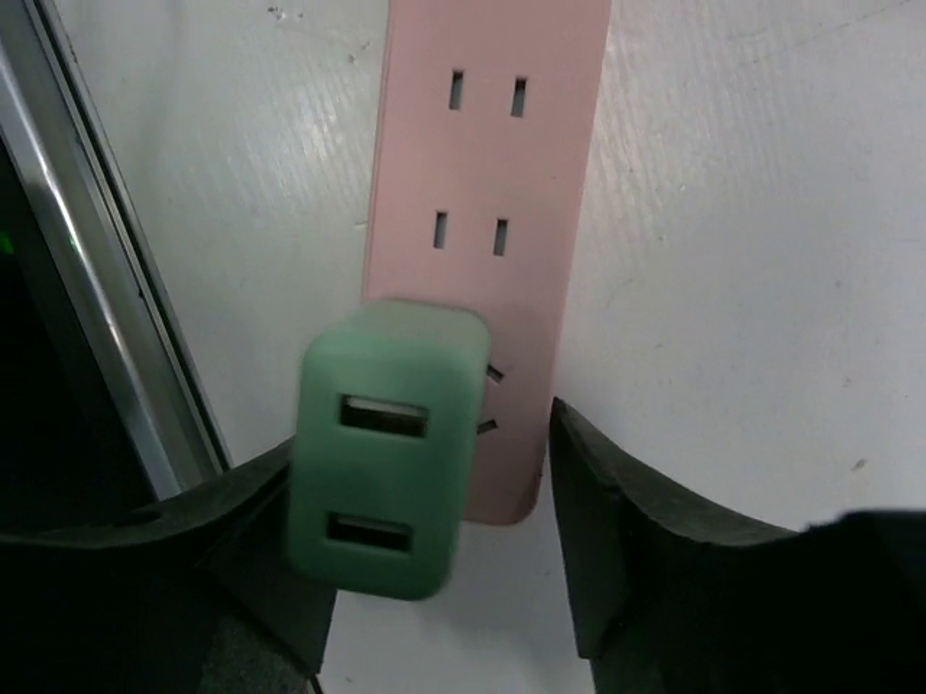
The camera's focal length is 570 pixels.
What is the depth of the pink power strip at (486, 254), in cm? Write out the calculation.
Real size ≈ 4.3 cm
Opposite edges: (370, 242), (570, 264)
Size in pixels = sqrt((570 - 370)^2 + (264 - 242)^2) = 201 px
Distance from the camera = focal length * real size / size in pixels = 570 * 4.3 / 201 = 12.2 cm
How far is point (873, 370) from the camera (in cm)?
14.3
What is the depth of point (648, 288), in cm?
14.4
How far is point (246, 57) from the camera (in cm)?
14.2
